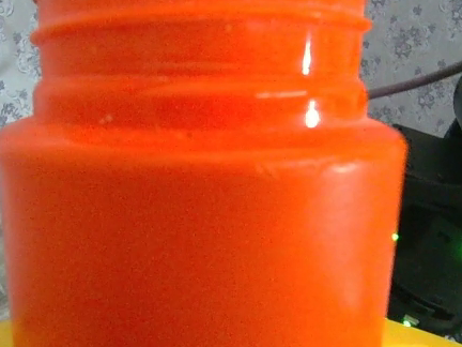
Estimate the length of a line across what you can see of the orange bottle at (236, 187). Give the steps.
Actual span: about 5.3 cm
Edge pixels: (0, 187), (401, 187)
Span in pixels = 401 - 0 = 401 px
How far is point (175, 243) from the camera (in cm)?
4.6
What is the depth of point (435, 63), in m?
0.611
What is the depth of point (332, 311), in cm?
5.1
